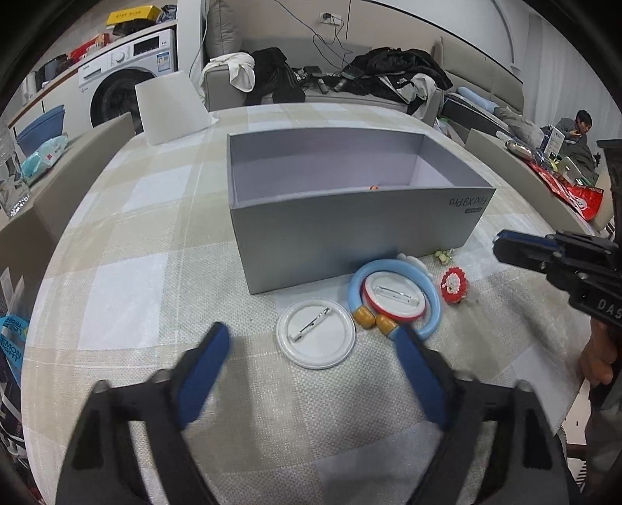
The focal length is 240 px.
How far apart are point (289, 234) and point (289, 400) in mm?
81

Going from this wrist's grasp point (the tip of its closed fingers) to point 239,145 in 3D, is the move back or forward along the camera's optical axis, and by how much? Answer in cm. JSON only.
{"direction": "forward", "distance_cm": 2.6}

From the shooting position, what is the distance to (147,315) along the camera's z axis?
0.124 metres

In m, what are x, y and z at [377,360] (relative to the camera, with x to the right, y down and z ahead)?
(0.036, 0.051, 0.119)

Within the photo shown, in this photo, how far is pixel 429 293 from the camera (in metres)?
0.139

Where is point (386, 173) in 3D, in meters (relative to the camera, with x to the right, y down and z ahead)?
(0.075, -0.091, 0.218)

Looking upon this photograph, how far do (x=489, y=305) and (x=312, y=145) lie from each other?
0.617 ft

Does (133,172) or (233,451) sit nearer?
(233,451)

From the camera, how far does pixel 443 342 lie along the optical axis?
126 mm

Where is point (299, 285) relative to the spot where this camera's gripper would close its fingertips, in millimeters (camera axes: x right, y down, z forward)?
(-7, -23, 16)

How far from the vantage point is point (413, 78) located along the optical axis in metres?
0.966

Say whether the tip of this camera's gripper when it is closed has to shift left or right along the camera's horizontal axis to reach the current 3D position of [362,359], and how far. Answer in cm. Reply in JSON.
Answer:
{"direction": "right", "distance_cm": 2.8}

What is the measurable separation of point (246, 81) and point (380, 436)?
1.193 m

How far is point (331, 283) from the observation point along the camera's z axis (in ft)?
0.491

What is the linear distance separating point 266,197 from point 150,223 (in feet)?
0.360

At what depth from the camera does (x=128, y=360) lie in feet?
0.337

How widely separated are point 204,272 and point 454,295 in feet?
0.544

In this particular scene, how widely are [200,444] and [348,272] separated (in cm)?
13.3

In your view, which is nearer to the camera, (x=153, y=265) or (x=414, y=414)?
(x=414, y=414)

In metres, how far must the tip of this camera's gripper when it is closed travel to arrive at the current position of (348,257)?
0.046

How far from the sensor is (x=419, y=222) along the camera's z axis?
13.6 cm

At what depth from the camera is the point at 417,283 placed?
14.4 centimetres

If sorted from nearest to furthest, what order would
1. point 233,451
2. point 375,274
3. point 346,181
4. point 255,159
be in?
point 233,451, point 375,274, point 255,159, point 346,181

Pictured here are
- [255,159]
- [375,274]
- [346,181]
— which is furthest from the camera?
[346,181]

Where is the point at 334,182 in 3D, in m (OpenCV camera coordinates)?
(0.022, -0.076, 0.211)

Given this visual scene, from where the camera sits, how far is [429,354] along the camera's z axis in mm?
81
